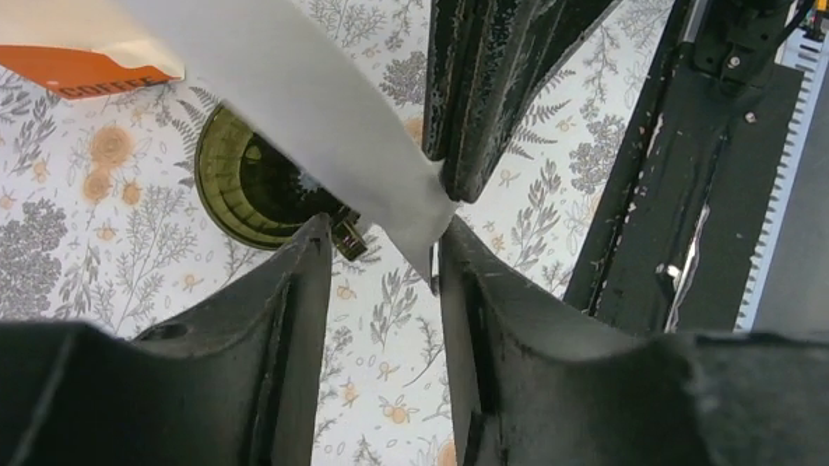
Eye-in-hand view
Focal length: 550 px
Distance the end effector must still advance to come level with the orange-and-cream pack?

30.5 centimeters

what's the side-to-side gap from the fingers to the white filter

0.9 centimeters left

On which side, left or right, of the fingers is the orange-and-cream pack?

left

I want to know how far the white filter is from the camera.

11.3 centimeters

